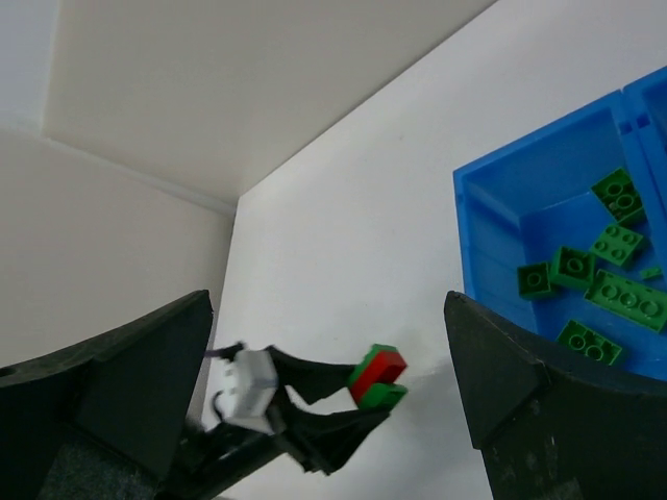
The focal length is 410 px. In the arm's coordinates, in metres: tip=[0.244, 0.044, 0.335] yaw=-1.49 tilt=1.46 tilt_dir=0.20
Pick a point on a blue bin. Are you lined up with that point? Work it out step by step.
Blue bin: at (526, 202)
Where the gripper would land if lowered vertically: (627, 403)
Offset right in the image ≈ -0.023 m
Offset up in the image ≈ 0.200 m
Image right, in the arm's axes = (cos(yaw), sin(yaw)) = (cos(-1.49), sin(-1.49)) = (0.081, -0.997)
Image up, in the arm's axes = (-sin(yaw), cos(yaw)) = (0.997, 0.081)
Move = offset right · image right + offset up · image up = -0.023 · (0.081, -0.997) + 0.200 · (0.997, 0.081) = (0.198, 0.039) m
Goal = tip + move = (0.244, 0.044) + (0.198, 0.039) = (0.442, 0.083) m
Length of the move = √(0.198² + 0.039²) = 0.202 m
Lined up (within 0.02 m)? 0.202 ≥ 0.02, so no
